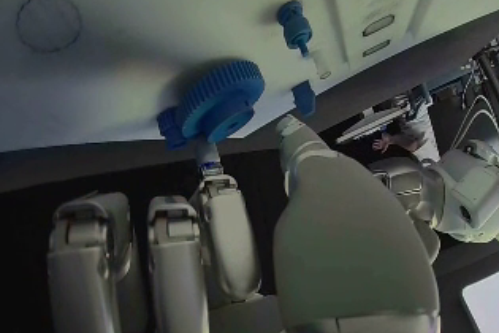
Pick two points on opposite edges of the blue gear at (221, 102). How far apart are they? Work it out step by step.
Actual size ≈ 5.8 cm
Opposite edges: (183, 136), (258, 70)
Size in the image = √((258 - 183)² + (136 - 70)²) = 100 px
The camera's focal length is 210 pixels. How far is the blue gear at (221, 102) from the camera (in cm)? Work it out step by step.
Depth = focal length · actual size / size in the image = 210 · 5.8 / 100 = 12.2 cm
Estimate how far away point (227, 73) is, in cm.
11.4
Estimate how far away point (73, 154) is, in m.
0.13
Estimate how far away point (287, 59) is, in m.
0.14
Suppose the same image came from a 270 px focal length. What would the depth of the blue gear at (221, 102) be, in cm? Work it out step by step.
Depth = focal length · actual size / size in the image = 270 · 5.8 / 100 = 15.7 cm
